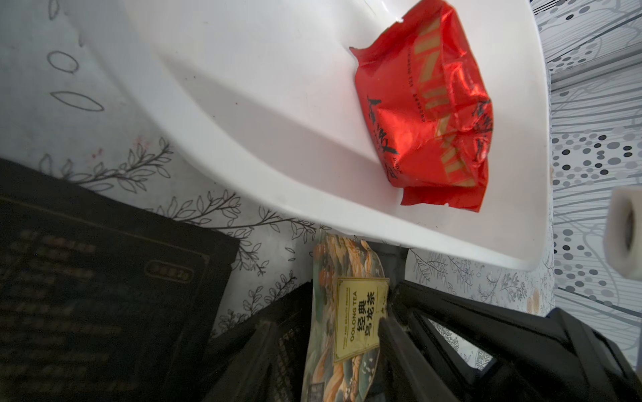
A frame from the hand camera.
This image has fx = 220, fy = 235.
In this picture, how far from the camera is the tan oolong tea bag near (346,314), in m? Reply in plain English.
The camera is 0.116 m from the tan oolong tea bag near (346,314).

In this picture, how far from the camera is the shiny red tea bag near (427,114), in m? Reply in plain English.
The camera is 0.110 m from the shiny red tea bag near (427,114).

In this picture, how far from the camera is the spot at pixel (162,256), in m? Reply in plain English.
The camera is 0.076 m from the spot at pixel (162,256).

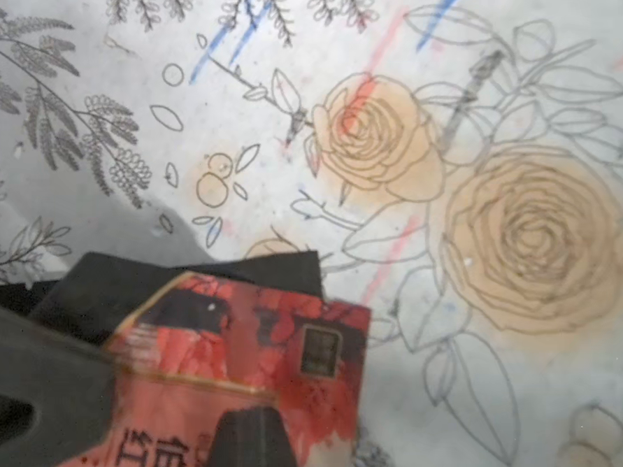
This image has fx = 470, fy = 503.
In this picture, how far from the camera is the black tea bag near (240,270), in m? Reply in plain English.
The camera is 0.118 m from the black tea bag near (240,270).

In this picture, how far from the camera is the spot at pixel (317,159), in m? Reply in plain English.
The camera is 0.118 m from the spot at pixel (317,159).

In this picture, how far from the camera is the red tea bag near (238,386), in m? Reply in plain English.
The camera is 0.108 m from the red tea bag near (238,386).

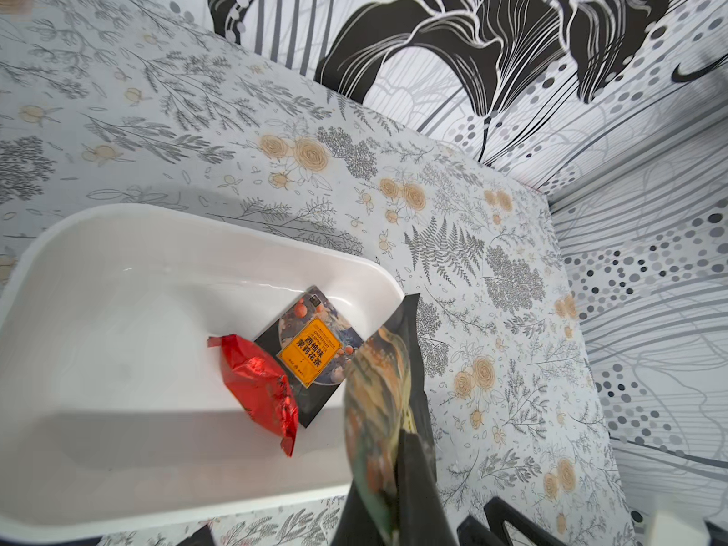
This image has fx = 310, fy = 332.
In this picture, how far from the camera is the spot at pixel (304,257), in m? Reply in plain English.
The camera is 0.256 m from the spot at pixel (304,257).

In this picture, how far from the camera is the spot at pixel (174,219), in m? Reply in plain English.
The camera is 0.210 m from the spot at pixel (174,219).

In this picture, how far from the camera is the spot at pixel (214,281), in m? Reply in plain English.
The camera is 0.264 m from the spot at pixel (214,281).

